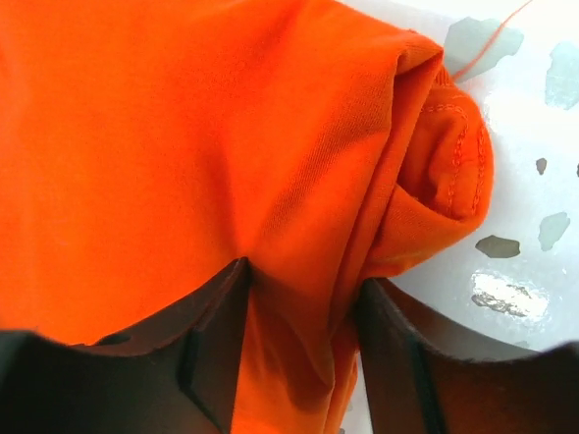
- Which lies at a shorter distance from the camera: point <148, 346> or point <195, 311>? Answer in a sentence.
- From the camera's viewpoint, the closer of point <148, 346> and point <195, 311> is point <148, 346>.
- Depth reading at point <392, 428>? Answer in a sentence.
- From the lens, point <392, 428> is about 8.5 centimeters away.
- Depth to point <493, 129>, please. Answer in a sentence.
- From where the picture was taken, point <493, 129> is about 12.2 centimeters away.
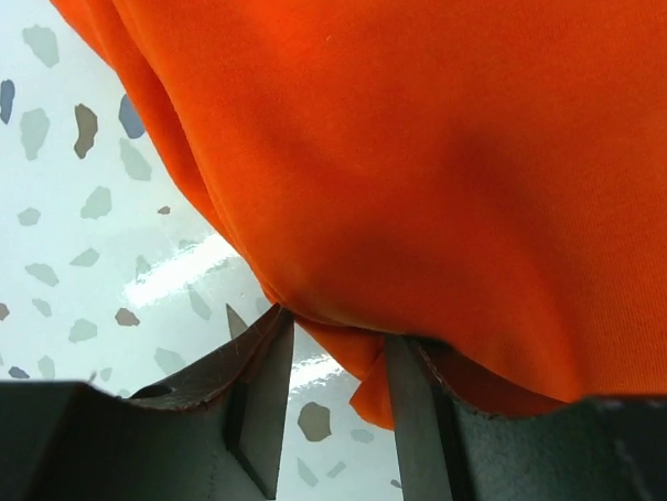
- Which lies at a shorter distance from the camera: point <291, 270> or point <195, 304>? Answer in a sentence.
- From the camera's viewpoint, the closer of point <291, 270> and point <195, 304> is point <291, 270>.
- Depth reading at point <256, 366>? Answer in a sentence.
- From the lens, point <256, 366> is about 8.8 centimeters away.
- Depth to point <341, 194>, please. Answer in a sentence.
- From where the picture was taken, point <341, 194> is about 11.7 centimeters away.
